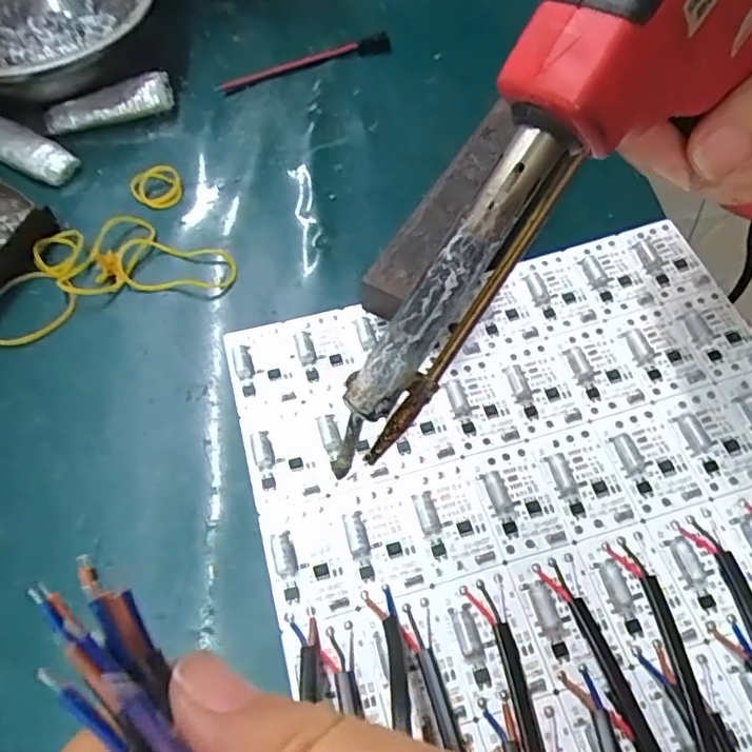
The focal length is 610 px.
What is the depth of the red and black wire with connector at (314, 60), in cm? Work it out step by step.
Endpoints: (223, 94), (390, 41)
True span ~ 9.9 cm
Span in the image = sqrt((390 - 223)**2 + (94 - 41)**2) = 175 px
Depth = focal length * true span / span in the image = 610 * 9.9 / 175 = 34.5 cm
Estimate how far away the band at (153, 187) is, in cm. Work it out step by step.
Endpoints: (129, 187), (183, 187)
True span ~ 2.6 cm
Span in the image = 183 - 129 = 54 px
Depth = focal length * true span / span in the image = 610 * 2.6 / 54 = 29.4 cm
